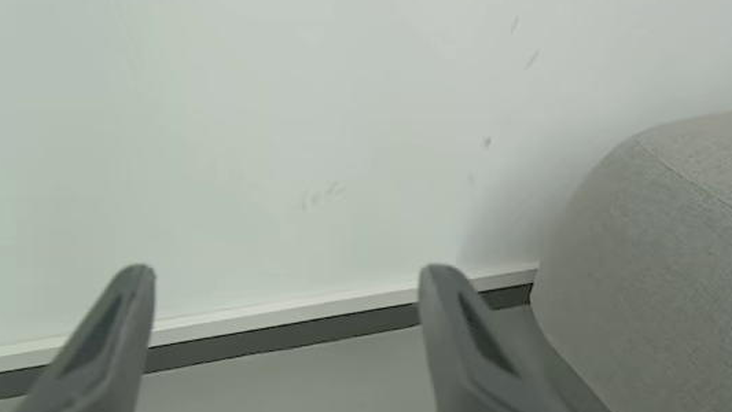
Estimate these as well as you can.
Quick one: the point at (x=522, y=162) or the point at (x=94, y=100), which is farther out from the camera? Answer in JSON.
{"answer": "point at (x=522, y=162)"}
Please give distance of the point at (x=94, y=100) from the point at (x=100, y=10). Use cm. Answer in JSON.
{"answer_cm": 7.5}
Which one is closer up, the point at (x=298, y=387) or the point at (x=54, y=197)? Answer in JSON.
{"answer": "point at (x=54, y=197)"}
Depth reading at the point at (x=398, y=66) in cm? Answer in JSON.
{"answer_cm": 64.9}
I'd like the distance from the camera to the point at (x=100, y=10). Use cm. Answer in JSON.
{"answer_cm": 51.0}
